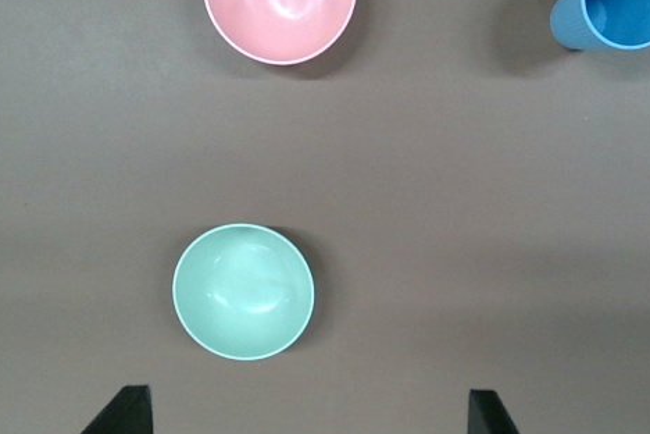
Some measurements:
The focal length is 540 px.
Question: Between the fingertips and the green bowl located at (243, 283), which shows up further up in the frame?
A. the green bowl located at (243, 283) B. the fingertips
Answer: A

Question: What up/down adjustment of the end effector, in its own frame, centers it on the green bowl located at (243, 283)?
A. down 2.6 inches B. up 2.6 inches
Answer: A

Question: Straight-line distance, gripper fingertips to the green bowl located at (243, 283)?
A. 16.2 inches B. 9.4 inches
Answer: A

